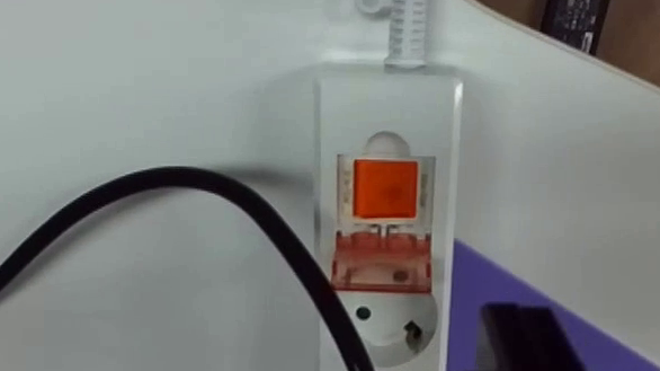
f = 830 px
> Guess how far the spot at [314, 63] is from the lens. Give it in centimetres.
31.1 centimetres
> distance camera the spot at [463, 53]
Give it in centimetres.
30.7 centimetres
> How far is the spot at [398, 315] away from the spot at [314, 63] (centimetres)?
9.8 centimetres
